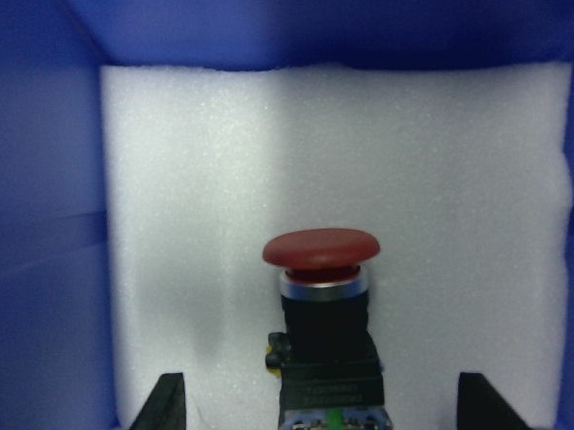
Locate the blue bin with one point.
38,228

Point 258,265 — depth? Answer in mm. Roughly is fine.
169 mm.

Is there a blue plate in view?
No.

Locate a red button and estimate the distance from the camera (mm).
327,327, 141 mm

